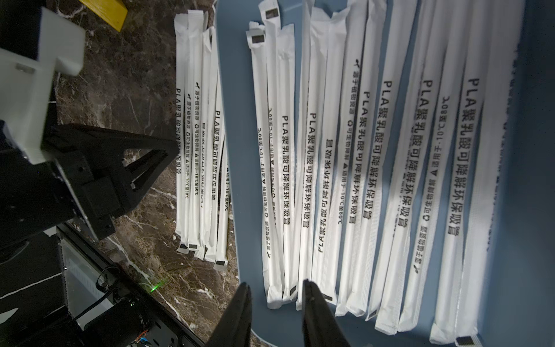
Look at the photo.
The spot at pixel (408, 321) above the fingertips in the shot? No.
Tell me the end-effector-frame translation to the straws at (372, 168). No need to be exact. The straws at (372, 168) is 3 inches right, 1 inch up and 3 inches forward.
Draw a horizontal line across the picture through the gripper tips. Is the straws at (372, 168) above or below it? The straws at (372, 168) appears above the gripper tips in the picture.
